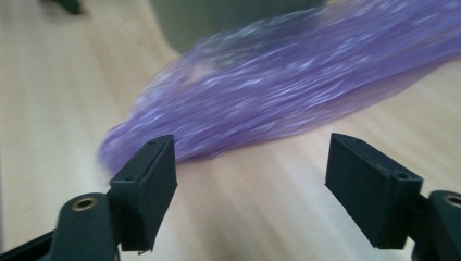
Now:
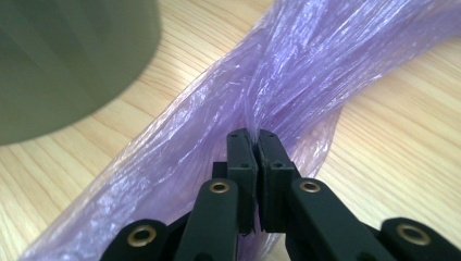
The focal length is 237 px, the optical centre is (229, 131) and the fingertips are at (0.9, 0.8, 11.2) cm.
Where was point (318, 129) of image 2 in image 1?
[425, 91]
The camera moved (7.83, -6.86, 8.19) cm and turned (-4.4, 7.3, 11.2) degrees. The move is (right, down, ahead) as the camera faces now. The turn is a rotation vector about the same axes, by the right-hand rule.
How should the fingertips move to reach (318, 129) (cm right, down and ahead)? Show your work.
In image 1: (425, 91)
Lens distortion: small
Corrected for the turn = (425, 91) rotated by (4.4, -7.3, -11.2) degrees = (370, 44)
Shift in y = 44 - 129 = -85 px
Pixels from centre = 44 - 131 = -87 px
Depth = (focal length × move down - pixels from centre × move ahead) / shift = (237 × (-6.86) - (-87) × 8.19) / (-85) = (-1625.82 - (-712.53)) / (-85) = -913.29 / (-85) = 10.7 cm
Right of the camera = (x - centre x) × depth / focal length = (318 - 229) × 10.7 / 237 = 4.0 cm
Down from the camera = (y - centre y) × depth / focal length = (129 - 131) × 10.7 / 237 = -0.1 cm
From the fingertips = (right, down, depth) - fingertips = (4.0, -0.1, 10.7) - (0.9, 0.8, 11.2) = (3.1, -0.9, -0.5) cm
Would the fingertips close on that exact spot? maybe
